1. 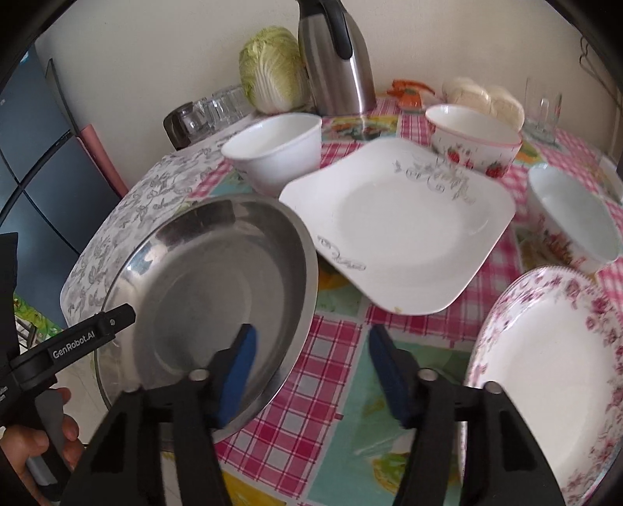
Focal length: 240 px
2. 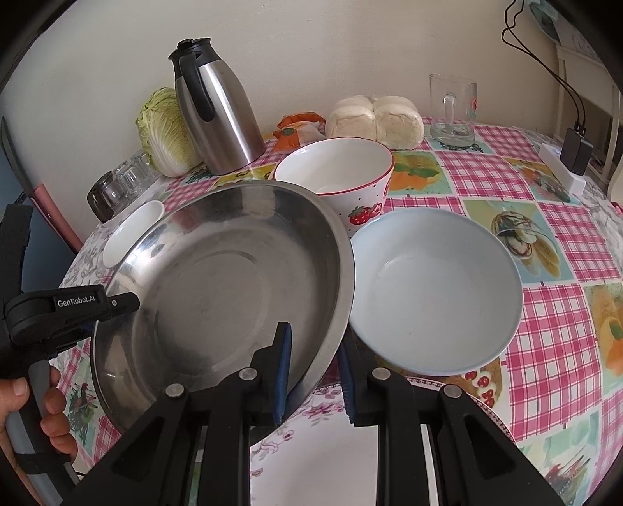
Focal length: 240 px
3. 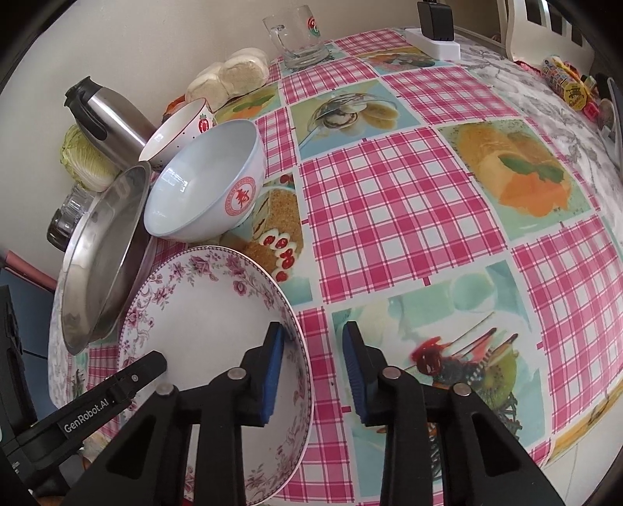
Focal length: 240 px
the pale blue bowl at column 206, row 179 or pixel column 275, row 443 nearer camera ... Pixel column 275, row 443
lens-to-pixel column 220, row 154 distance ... 18.5 cm
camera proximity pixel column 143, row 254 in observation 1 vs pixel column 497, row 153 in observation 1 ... Pixel column 497, row 153 in observation 1
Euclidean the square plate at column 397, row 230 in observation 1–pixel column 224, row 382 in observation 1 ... 16.7 cm
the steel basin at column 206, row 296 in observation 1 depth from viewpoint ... 19.8 cm
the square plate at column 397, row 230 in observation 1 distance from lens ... 18.5 cm
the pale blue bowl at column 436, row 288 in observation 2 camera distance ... 14.5 cm
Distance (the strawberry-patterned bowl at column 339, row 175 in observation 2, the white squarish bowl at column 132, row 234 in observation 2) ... 30.0 cm
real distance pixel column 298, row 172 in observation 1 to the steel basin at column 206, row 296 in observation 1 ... 15.3 cm
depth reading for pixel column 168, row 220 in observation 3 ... 17.4 cm
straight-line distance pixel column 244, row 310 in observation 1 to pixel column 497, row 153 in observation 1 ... 26.3 cm
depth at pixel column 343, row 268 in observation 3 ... 14.3 cm
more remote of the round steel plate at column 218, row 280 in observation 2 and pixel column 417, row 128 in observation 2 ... Pixel column 417, row 128 in observation 2
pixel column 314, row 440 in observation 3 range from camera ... 10.9 cm
